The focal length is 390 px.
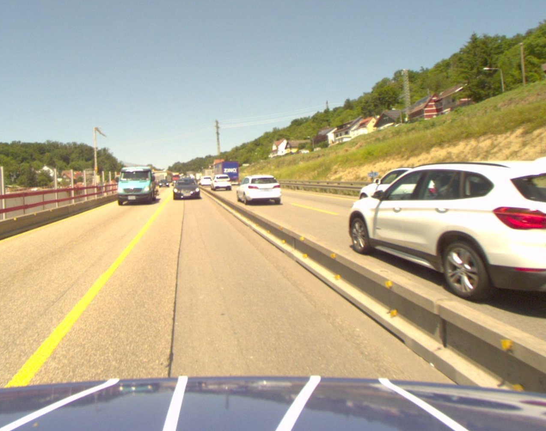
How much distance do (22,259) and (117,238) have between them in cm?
287

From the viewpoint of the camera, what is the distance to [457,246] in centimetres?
510

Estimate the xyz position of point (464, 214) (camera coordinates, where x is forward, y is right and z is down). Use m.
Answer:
(5.57, 2.25, -0.04)

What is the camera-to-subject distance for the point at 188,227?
12294mm

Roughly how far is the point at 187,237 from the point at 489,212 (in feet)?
23.7

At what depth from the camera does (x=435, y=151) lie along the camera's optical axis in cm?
2921

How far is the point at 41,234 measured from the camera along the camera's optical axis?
11050 millimetres

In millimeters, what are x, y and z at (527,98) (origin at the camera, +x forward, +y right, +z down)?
(47000, 25346, -12469)

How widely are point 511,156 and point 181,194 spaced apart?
1760 centimetres

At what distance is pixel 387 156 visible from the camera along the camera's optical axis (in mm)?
35030

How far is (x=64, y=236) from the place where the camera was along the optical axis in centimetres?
1043

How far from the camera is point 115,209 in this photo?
19.6 metres

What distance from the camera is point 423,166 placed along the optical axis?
28.4 metres

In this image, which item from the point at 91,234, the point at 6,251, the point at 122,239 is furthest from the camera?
the point at 91,234

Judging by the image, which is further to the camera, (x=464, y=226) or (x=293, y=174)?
(x=293, y=174)

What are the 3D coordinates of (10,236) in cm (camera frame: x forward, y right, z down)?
(981, -745, 66)

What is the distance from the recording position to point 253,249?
8828 millimetres

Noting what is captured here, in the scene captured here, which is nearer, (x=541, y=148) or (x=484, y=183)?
(x=484, y=183)

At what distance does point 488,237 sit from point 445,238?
638 millimetres

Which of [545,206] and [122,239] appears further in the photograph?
[122,239]

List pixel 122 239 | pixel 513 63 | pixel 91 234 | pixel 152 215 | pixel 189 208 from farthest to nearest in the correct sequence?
pixel 513 63, pixel 189 208, pixel 152 215, pixel 91 234, pixel 122 239

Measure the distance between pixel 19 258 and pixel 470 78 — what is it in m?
85.8

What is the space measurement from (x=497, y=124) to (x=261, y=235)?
2187 cm
